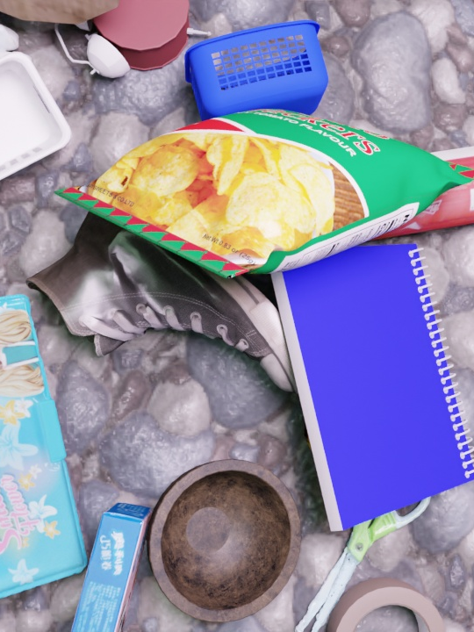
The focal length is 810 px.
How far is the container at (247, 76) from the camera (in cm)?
68.0
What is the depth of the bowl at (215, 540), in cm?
63.7
